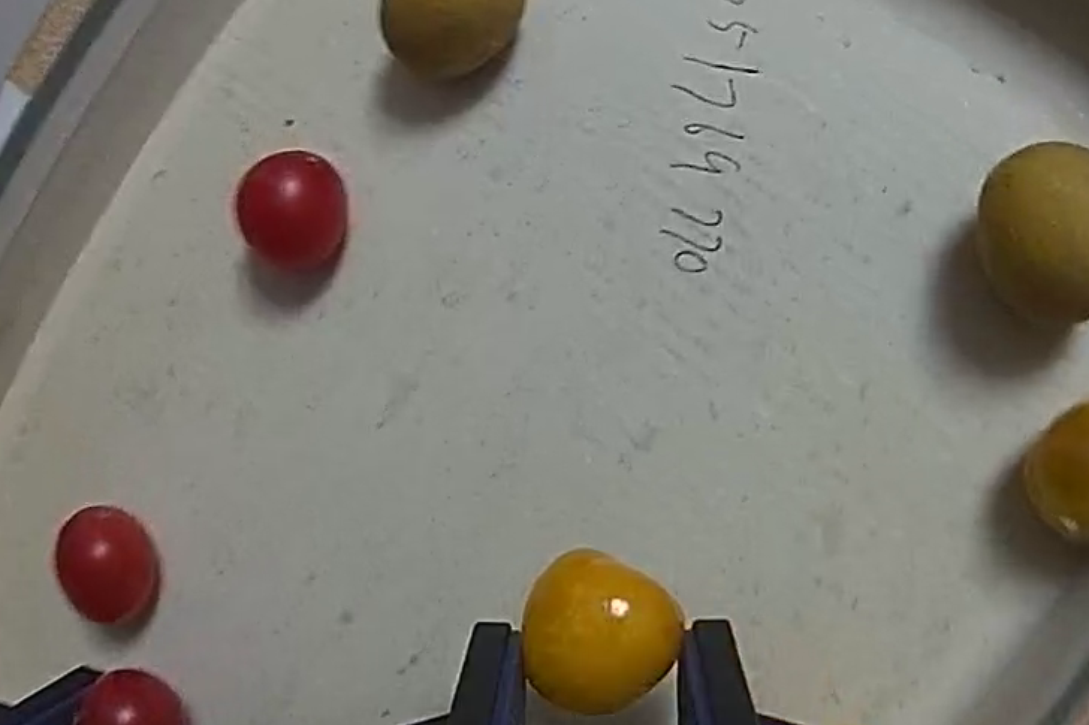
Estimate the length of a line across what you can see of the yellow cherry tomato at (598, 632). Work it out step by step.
Actual size ≈ 2.0 cm
Edge pixels: (559, 707), (632, 568)
Apparent size = √((632 - 559)² + (707 - 568)²) = 157 px
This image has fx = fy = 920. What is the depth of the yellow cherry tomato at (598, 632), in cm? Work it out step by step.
Distance = focal length · actual size / apparent size = 920 · 2.0 / 157 = 11.7 cm
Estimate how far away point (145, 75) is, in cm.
17.4
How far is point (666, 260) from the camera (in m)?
0.153
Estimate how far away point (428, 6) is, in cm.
14.3
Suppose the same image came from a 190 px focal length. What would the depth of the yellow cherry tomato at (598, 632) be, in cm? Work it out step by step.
Distance = focal length · actual size / apparent size = 190 · 2.0 / 157 = 2.4 cm
